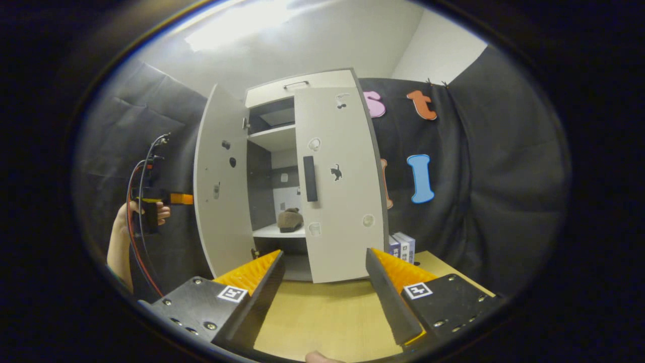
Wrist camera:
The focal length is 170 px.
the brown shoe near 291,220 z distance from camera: 23.8 in
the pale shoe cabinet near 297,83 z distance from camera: 23.6 in
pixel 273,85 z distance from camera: 24.3 in
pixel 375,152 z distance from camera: 20.1 in
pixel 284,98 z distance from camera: 24.1 in
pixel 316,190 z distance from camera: 18.0 in
